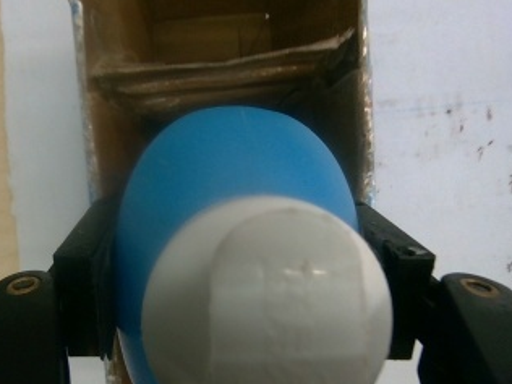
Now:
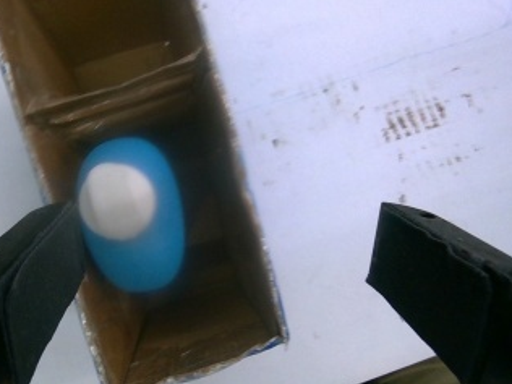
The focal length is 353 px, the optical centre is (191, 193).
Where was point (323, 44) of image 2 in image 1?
[462, 53]
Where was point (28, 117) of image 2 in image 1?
[93, 79]
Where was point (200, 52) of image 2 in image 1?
[347, 39]
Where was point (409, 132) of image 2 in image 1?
out of view
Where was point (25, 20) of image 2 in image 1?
out of view
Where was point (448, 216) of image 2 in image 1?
out of view
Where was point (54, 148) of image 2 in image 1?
[115, 124]
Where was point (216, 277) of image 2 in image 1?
hidden
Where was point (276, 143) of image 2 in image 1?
hidden
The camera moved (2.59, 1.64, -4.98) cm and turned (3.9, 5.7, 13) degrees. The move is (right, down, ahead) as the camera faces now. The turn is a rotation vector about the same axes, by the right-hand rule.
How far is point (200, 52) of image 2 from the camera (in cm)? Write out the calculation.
Same point in image 1: (347, 39)
Lens distortion: small
With the camera's turn undone = (347, 39) rotated by (-3.9, -5.7, -13) degrees = (270, 46)
Parallax in x = 270 - 200 = 70 px
Pixels from centre = 270 - 191 = 79 px
Depth = (focal length * move right - pixels from centre * move ahead) / parallax = (353 * 2.59 - 79 * (-4.98)) / 70 = (914.27 - (-393.42)) / 70 = 1307.69 / 70 = 18.7 cm
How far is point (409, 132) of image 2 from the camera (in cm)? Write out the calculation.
Same point in image 1: out of view, so can't triangulate
Depth ≈ 36.2 cm
